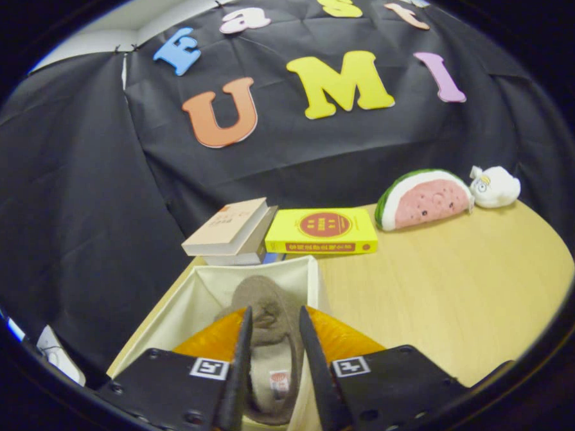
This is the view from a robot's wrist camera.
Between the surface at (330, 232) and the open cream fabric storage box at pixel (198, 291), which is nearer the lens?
the open cream fabric storage box at pixel (198, 291)
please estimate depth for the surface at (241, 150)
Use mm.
801 mm
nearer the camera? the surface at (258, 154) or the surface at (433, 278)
the surface at (433, 278)
